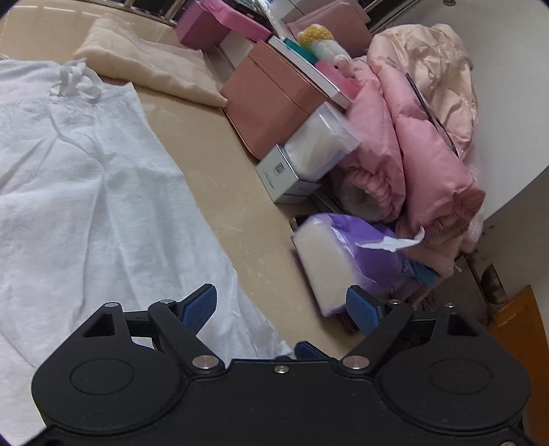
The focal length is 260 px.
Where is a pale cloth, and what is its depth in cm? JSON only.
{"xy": [113, 51], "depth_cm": 20.9}
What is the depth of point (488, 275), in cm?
91.6
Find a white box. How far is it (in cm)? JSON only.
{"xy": [281, 182], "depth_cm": 30.8}
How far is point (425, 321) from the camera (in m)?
0.078
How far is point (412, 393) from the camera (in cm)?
4.3
